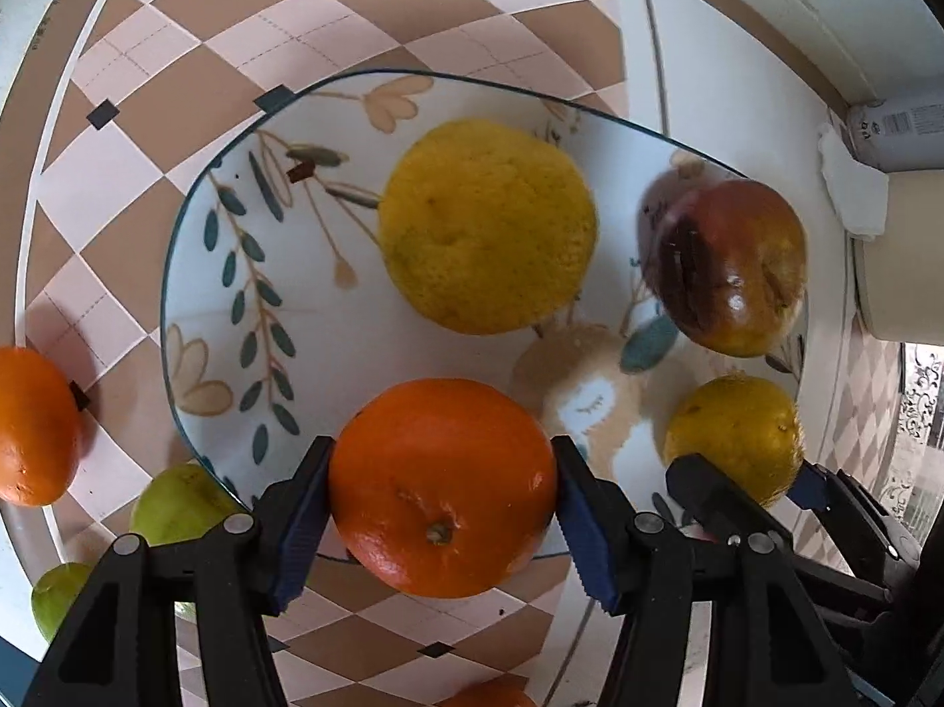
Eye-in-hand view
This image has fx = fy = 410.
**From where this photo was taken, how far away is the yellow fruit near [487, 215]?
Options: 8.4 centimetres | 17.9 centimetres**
8.4 centimetres

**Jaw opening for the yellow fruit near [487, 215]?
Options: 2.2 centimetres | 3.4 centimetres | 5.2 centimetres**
5.2 centimetres

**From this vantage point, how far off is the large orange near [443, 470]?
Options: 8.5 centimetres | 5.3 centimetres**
8.5 centimetres

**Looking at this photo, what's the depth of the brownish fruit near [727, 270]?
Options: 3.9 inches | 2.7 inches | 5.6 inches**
3.9 inches

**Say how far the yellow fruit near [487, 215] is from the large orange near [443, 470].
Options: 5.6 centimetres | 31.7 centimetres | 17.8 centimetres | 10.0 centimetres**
5.6 centimetres

